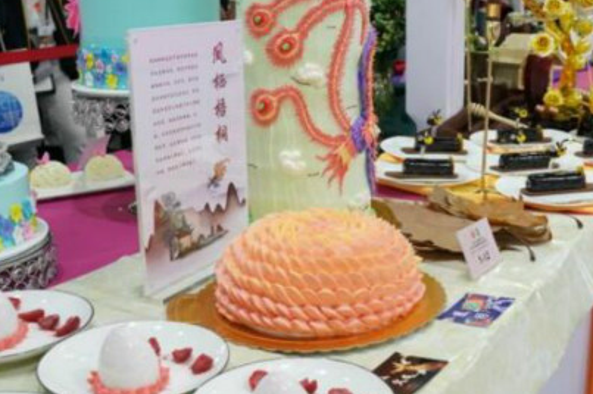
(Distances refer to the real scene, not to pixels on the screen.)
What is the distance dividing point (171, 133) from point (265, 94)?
211 mm

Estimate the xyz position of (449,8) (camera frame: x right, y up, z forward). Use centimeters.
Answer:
(33, 41, 182)

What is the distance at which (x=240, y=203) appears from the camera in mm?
1083

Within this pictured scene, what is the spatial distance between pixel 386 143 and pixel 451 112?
349 mm

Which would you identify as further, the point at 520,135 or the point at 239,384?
the point at 520,135

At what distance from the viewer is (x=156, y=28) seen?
0.90 metres

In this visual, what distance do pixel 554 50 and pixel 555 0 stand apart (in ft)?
0.36

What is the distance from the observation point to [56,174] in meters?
1.43

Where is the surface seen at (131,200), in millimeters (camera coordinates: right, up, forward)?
(-265, -6, 1385)

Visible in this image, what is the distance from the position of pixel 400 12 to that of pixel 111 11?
96cm

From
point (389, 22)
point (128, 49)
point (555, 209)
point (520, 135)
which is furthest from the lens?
point (389, 22)

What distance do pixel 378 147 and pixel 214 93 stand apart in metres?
0.70

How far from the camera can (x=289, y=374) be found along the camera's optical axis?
74 cm

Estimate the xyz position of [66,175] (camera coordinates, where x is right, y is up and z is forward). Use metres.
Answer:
(-0.38, 0.04, 1.45)

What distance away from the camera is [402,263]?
0.88m

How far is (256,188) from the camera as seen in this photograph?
1.15 metres

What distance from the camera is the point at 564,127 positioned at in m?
1.86

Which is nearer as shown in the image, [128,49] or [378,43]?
[128,49]

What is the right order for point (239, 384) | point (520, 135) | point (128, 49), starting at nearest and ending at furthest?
point (239, 384)
point (128, 49)
point (520, 135)

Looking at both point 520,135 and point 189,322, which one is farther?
point 520,135

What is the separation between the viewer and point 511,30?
2071 millimetres

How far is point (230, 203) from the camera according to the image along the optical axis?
1.06 metres

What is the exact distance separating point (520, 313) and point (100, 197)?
2.47 ft
